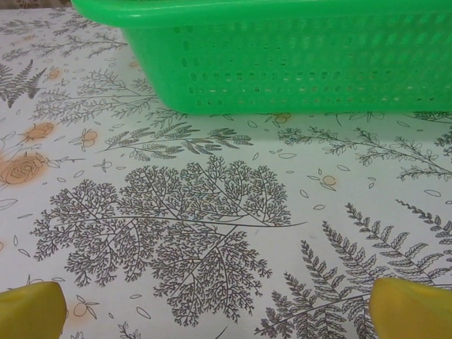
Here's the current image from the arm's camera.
The green basket located at x=289, y=49 has a depth from the camera of 16.5 cm.
Horizontally, the green basket located at x=289, y=49 is offset from the gripper to the right.
The TCP, moving up or down in the tool frame to center on the green basket located at x=289, y=49, needs to go 6.5 cm up.
